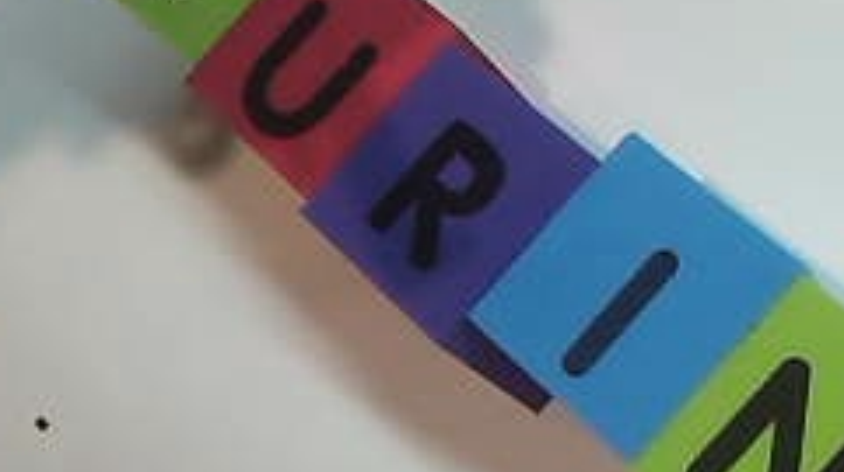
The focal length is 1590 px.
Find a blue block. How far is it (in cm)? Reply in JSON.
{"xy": [649, 277], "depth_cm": 30.9}
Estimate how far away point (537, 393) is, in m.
0.354
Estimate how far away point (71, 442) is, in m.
0.411
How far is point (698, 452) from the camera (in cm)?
29.3
